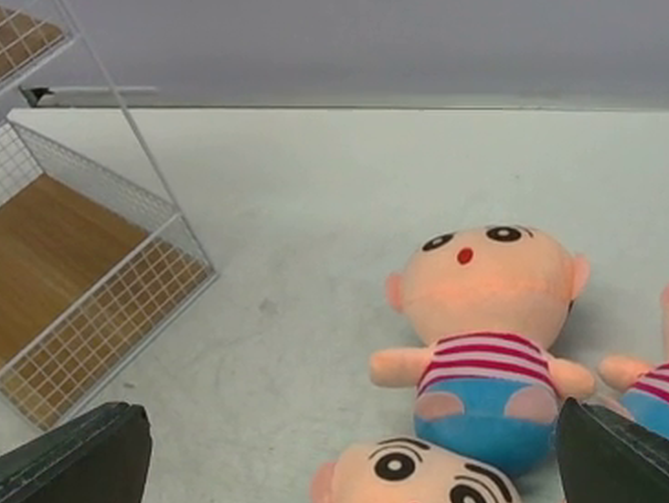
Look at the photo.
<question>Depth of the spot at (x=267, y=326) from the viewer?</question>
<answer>0.588 m</answer>
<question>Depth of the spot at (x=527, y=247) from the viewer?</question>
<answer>0.458 m</answer>
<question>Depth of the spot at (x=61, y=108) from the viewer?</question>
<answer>0.917 m</answer>
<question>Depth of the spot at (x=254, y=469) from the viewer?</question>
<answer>0.501 m</answer>
